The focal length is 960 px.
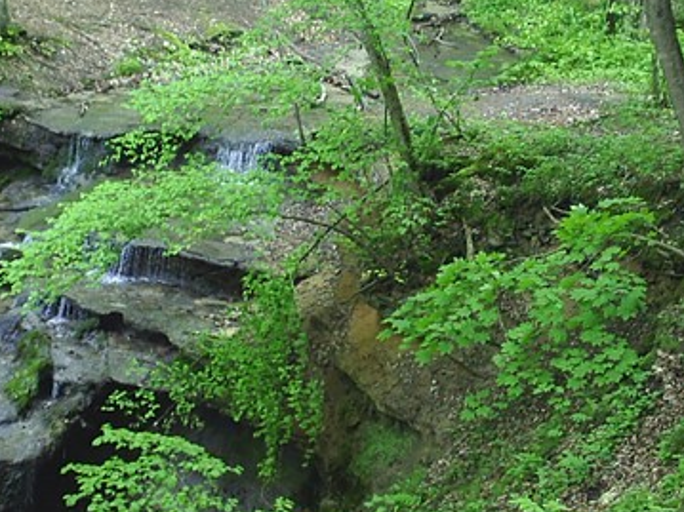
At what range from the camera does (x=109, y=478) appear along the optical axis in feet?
20.5

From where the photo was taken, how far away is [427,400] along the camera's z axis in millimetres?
7949

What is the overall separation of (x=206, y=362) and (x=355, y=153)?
2.57m

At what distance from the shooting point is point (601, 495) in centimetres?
576

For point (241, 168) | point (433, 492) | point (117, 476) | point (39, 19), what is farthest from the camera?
point (39, 19)

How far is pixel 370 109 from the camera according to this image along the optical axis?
11154 millimetres

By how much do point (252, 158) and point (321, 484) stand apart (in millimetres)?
4975

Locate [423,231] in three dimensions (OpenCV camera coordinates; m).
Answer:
(0.66, -0.19, 8.28)

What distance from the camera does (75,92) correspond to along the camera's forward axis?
15.2 m

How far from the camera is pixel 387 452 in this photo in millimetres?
8167

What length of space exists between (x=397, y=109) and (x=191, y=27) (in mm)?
10962

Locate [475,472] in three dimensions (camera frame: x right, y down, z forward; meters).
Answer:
(0.94, 1.57, 6.99)

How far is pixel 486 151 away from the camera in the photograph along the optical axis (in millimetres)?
8616

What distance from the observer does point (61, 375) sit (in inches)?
372

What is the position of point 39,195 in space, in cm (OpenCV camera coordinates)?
(-420, -86, 1299)

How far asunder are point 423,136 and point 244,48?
172 cm

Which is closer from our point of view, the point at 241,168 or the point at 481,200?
the point at 481,200

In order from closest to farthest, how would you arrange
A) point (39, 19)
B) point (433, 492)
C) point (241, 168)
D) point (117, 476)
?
point (117, 476) → point (433, 492) → point (241, 168) → point (39, 19)

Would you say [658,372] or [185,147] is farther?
[185,147]

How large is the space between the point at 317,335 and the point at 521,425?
2.60 meters

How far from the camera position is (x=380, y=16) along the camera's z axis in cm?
748

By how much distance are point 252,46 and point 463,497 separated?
4.01 meters
